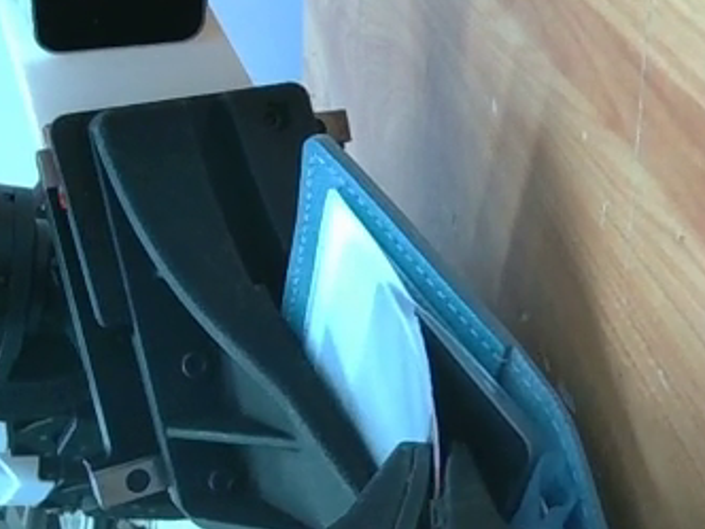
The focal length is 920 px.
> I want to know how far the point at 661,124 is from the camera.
120 millimeters.
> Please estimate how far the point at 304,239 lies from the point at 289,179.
44 millimeters.
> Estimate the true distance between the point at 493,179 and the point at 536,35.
38 millimeters.
